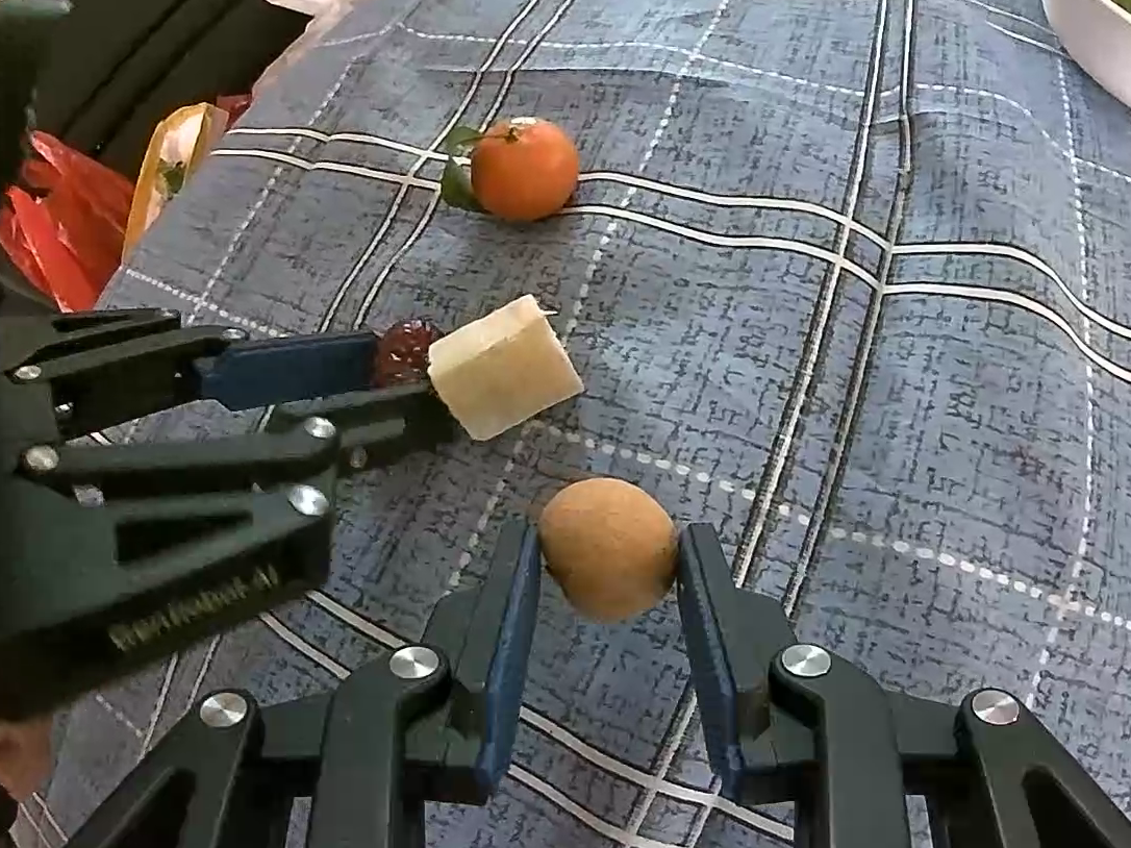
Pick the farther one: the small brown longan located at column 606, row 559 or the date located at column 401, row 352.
The date.
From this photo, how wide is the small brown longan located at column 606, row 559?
2.4 centimetres.
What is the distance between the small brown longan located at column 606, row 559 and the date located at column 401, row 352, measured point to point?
9.6 centimetres.
